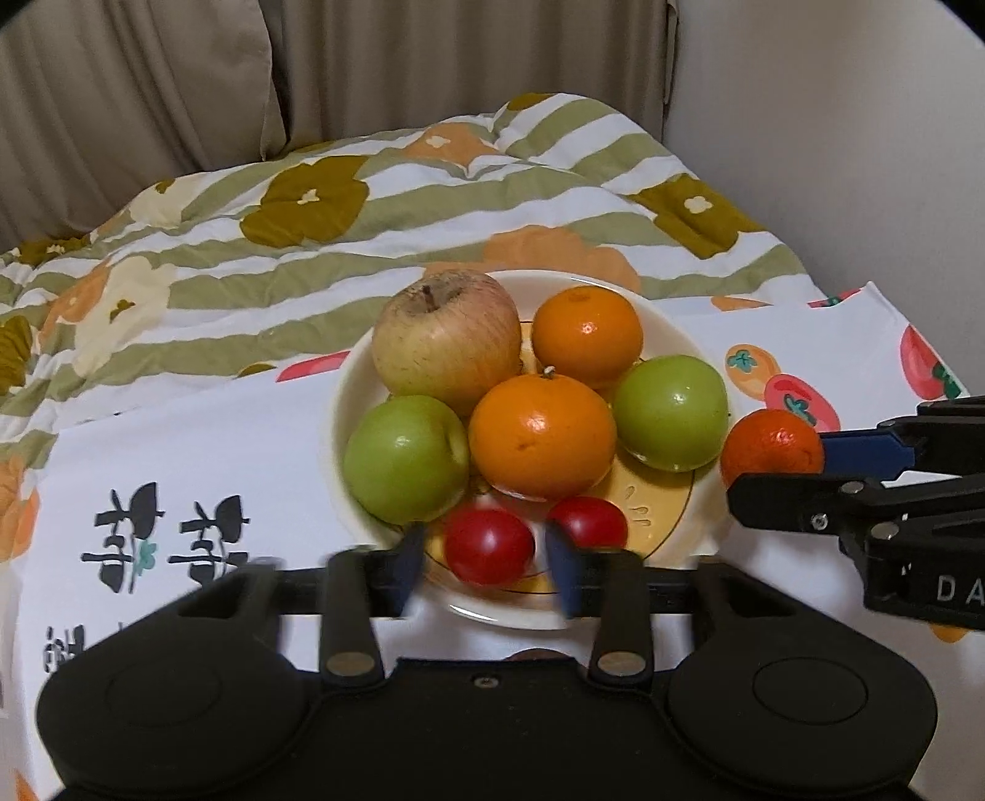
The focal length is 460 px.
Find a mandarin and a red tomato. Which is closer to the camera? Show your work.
Mandarin: at (542, 435), depth ≈ 17.1 cm
Red tomato: at (487, 543), depth ≈ 14.9 cm
Comparison: 14.9 < 17.1
Answer: red tomato
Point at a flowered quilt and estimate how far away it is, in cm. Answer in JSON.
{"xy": [227, 273], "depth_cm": 63.0}
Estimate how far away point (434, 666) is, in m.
0.063
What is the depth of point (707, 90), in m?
0.827
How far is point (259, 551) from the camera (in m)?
0.201
